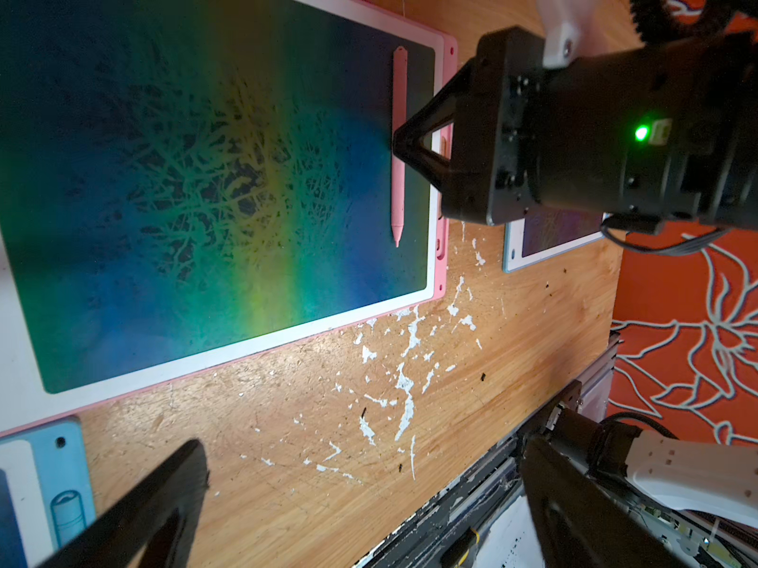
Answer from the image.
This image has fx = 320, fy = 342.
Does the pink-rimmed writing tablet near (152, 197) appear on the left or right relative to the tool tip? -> left
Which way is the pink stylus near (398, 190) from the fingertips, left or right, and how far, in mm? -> right 25
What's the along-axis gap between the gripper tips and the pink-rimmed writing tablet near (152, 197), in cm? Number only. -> 8.2
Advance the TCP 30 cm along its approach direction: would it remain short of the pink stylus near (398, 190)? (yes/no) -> No.
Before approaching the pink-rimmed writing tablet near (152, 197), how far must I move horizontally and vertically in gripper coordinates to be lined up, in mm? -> left 96, up 53
